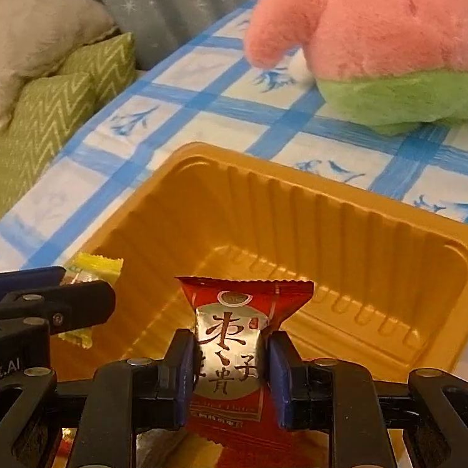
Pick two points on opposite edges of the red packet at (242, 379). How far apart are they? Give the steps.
Real span ≈ 5.4 cm
Edge pixels: (240, 448), (246, 281)
Apparent span = √((246 − 240)² + (448 − 281)²) = 167 px
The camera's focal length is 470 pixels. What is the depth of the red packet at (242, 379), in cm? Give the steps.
Distance from the camera = focal length × real span ÷ apparent span = 470 × 5.4 ÷ 167 = 15.2 cm
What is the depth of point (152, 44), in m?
1.09
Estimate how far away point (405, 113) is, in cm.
29.3
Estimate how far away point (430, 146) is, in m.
0.32
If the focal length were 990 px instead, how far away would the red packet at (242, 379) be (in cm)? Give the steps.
Distance from the camera = focal length × real span ÷ apparent span = 990 × 5.4 ÷ 167 = 32.0 cm
